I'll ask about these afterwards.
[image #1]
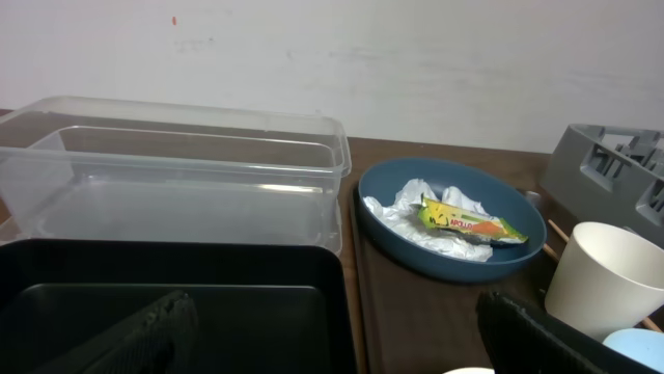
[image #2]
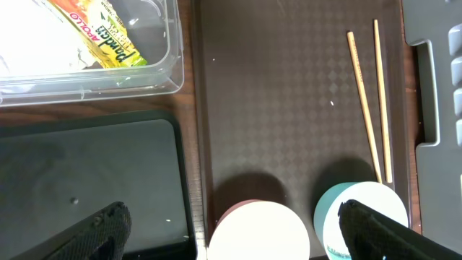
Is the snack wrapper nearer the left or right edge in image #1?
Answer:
right
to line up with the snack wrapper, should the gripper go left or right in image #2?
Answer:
left
